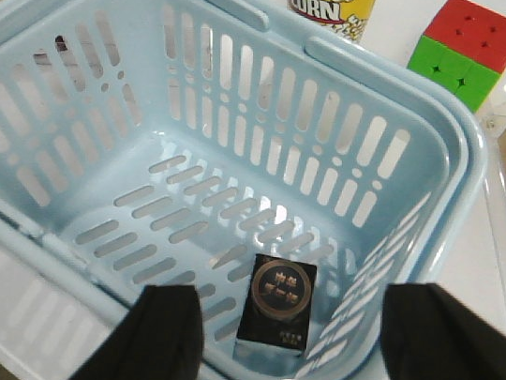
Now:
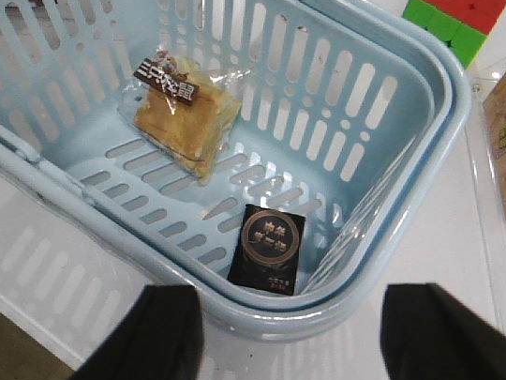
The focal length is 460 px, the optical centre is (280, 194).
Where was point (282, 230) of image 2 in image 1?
[293, 281]
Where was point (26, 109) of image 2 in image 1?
[35, 163]
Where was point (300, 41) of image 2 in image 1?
[309, 93]
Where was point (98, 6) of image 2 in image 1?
[107, 59]
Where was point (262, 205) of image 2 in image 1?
[273, 252]
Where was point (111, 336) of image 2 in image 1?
on the gripper
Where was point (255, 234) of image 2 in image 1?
[265, 285]
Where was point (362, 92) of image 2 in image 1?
[373, 141]
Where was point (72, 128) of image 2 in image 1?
[81, 177]
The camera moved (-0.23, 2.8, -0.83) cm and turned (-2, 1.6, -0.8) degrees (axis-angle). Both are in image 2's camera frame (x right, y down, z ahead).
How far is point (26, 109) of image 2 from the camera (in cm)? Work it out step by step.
In image 1: (35, 163)
Lens distortion: small
With the camera's turn undone = (35, 163) rotated by (2, -1.6, 0.8) degrees = (18, 143)
Shift in y = 143 - 109 = 34 px
Pixels from centre = 143 - 194 = -51 px
Depth = (focal length · move down - pixels from centre · move ahead) / shift = (460 · 2.8 - (-51) · (-0.83)) / 34 = (1288 - 42.33) / 34 = 1245.67 / 34 = 36.6 cm
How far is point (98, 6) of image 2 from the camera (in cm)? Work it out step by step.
In image 1: (107, 59)
Lens distortion: small
With the camera's turn undone = (107, 59) rotated by (2, -1.6, 0.8) degrees = (92, 37)
Shift in y = 37 - 6 = 31 px
Pixels from centre = 37 - 194 = -157 px
Depth = (focal length · move down - pixels from centre · move ahead) / shift = (460 · 2.8 - (-157) · (-0.83)) / 31 = (1288 - 130.31) / 31 = 1157.69 / 31 = 37.3 cm
